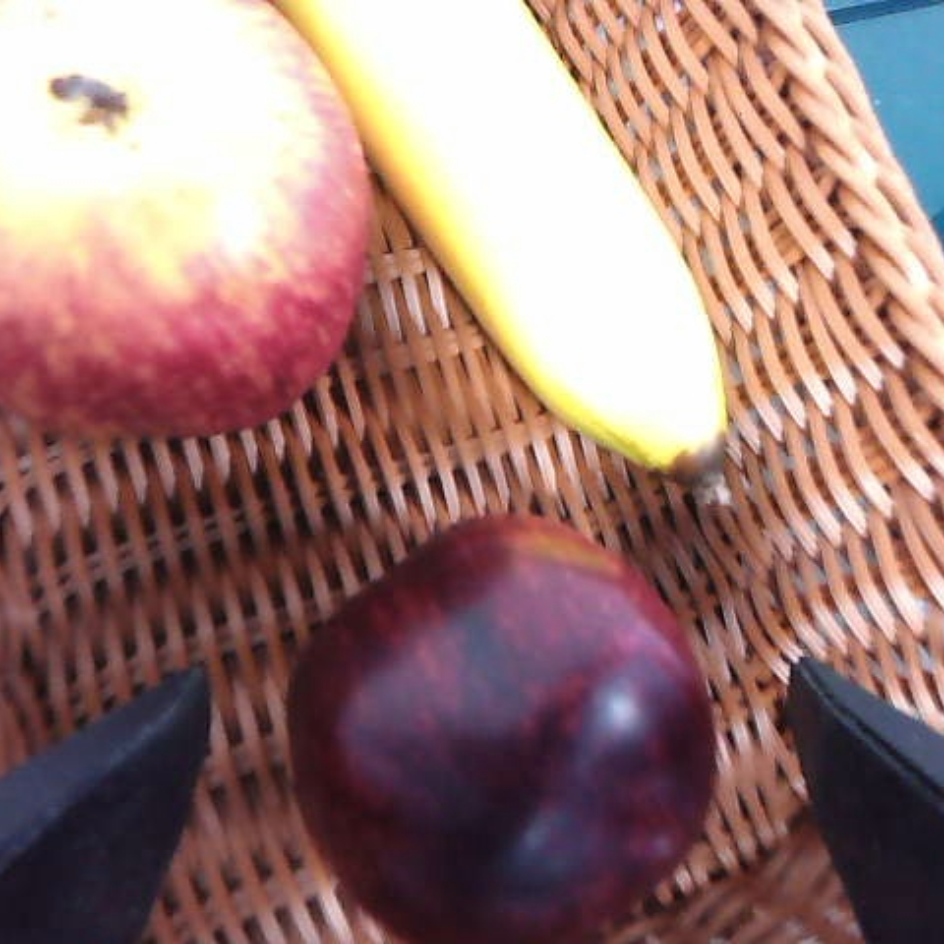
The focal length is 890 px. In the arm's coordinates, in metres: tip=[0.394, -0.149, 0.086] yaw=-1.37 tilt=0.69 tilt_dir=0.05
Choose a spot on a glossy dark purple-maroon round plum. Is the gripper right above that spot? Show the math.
Glossy dark purple-maroon round plum: at (502, 730)
Where the gripper would land: (509, 688)
Error right in the image ≈ -0.003 m
Error up in the image ≈ -0.005 m
Image right, in the arm's axes = (cos(yaw), sin(yaw)) = (cos(-1.37), sin(-1.37)) = (0.199, -0.980)
Image up, in the arm's axes = (-sin(yaw), cos(yaw)) = (0.980, 0.199)
Move = error right * image right + error up * image up = -0.003 * (0.199, -0.980) + (-0.005) * (0.980, 0.199) = (-0.005, 0.002) m
Goal = tip + move = (0.394, -0.149) + (-0.005, 0.002) = (0.389, -0.147) m
Distance to move = sqrt((-0.005)^2 + 0.002^2) = 0.005 m
Lined up (within 0.02 m)? 0.005 < 0.02, so yes
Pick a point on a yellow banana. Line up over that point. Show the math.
Yellow banana: at (518, 236)
Where the gripper would land: (509, 688)
Error right in the image ≈ 0.003 m
Error up in the image ≈ 0.075 m
Image right, in the arm's axes = (cos(yaw), sin(yaw)) = (cos(-1.37), sin(-1.37)) = (0.199, -0.980)
Image up, in the arm's axes = (-sin(yaw), cos(yaw)) = (0.980, 0.199)
Move = error right * image right + error up * image up = 0.003 * (0.199, -0.980) + 0.075 * (0.980, 0.199) = (0.074, 0.012) m
Goal = tip + move = (0.394, -0.149) + (0.074, 0.012) = (0.468, -0.137) m
Distance to move = sqrt(0.074^2 + 0.012^2) = 0.075 m
Lined up before moving (within 0.02 m)? 0.075 >= 0.02, so no
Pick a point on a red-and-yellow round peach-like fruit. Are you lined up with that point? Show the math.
Red-and-yellow round peach-like fruit: at (111, 207)
Where the gripper would land: (509, 688)
Error right in the image ≈ -0.053 m
Error up in the image ≈ 0.057 m
Image right, in the arm's axes = (cos(yaw), sin(yaw)) = (cos(-1.37), sin(-1.37)) = (0.199, -0.980)
Image up, in the arm's axes = (-sin(yaw), cos(yaw)) = (0.980, 0.199)
Move = error right * image right + error up * image up = -0.053 * (0.199, -0.980) + 0.057 * (0.980, 0.199) = (0.045, 0.063) m
Goal = tip + move = (0.394, -0.149) + (0.045, 0.063) = (0.439, -0.086) m
Distance to move = sqrt(0.045^2 + 0.063^2) = 0.077 m
Lined up (within 0.02 m)? 0.077 >= 0.02, so no
